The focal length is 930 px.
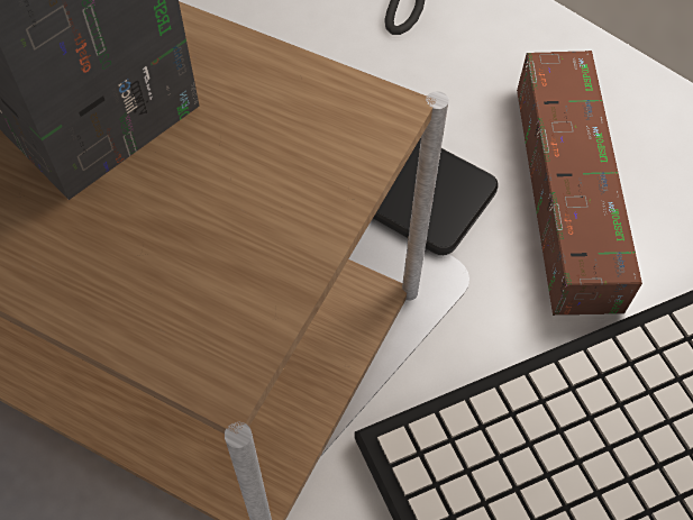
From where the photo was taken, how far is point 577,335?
0.570m

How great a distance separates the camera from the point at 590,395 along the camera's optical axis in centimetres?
53.2

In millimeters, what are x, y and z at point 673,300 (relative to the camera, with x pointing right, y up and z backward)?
(193, -24, -566)

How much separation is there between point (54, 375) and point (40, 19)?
0.278m

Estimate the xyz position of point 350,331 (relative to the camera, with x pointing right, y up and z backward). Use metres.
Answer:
(0.003, -0.043, -0.557)

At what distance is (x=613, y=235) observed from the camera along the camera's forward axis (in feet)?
1.833

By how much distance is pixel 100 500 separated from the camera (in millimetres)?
512

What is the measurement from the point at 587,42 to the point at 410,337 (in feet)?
0.896

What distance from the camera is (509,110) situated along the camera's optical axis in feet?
2.149

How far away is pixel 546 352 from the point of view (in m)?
0.550

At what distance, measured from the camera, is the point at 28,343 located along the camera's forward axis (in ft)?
1.807

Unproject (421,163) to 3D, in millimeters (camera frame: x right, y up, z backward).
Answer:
(36, 47, -457)

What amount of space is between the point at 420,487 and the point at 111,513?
0.170m

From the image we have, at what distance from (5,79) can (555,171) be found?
1.154ft

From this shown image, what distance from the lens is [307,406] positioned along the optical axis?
53.3 cm

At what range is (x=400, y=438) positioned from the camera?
1.699 ft
